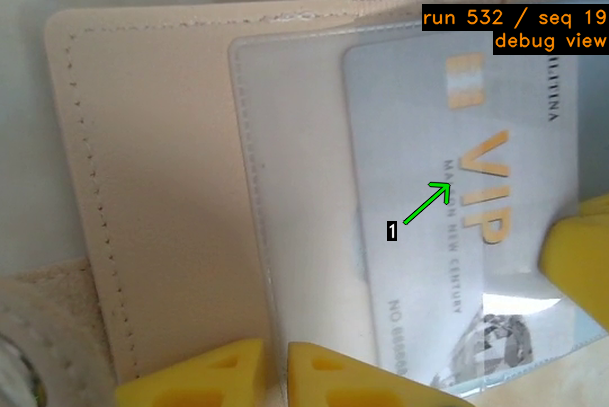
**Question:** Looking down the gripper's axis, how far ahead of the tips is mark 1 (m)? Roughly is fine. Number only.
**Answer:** 0.02

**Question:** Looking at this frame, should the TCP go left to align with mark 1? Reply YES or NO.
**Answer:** NO

